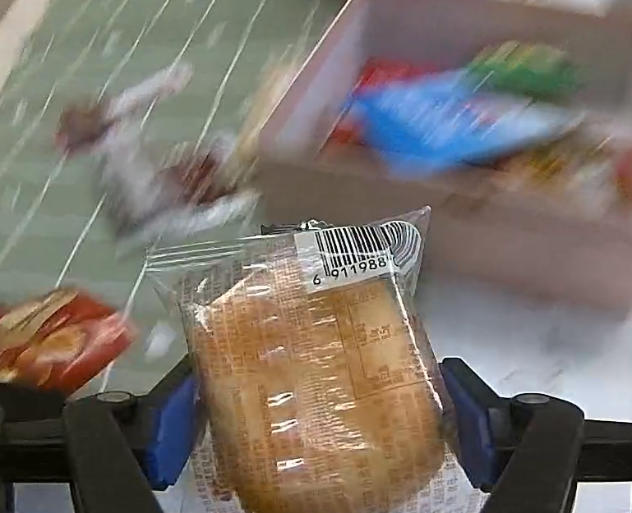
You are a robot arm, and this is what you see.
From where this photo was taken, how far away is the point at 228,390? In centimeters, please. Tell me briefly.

13 cm.

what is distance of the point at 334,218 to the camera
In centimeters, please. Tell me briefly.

30 cm, roughly.

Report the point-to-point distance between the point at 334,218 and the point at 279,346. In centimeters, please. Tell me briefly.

About 18 cm, straight-line.

